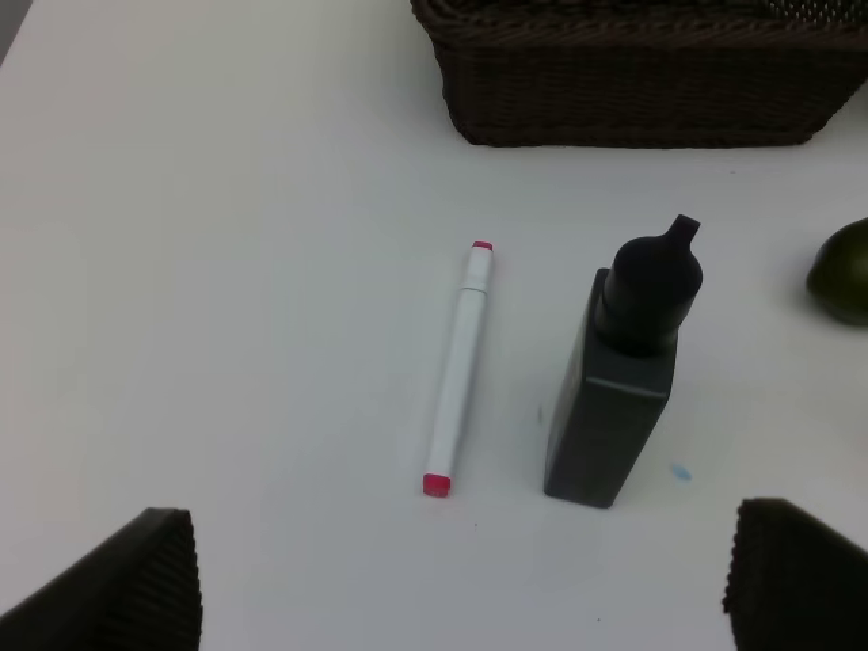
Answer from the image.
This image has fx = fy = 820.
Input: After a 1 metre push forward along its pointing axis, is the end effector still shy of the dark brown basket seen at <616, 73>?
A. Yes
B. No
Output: B.
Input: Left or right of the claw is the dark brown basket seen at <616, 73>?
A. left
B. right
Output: B.
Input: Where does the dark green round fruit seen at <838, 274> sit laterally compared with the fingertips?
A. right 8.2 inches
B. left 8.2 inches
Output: A.
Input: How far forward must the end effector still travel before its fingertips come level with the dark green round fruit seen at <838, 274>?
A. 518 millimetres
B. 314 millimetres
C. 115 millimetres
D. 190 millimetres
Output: B.
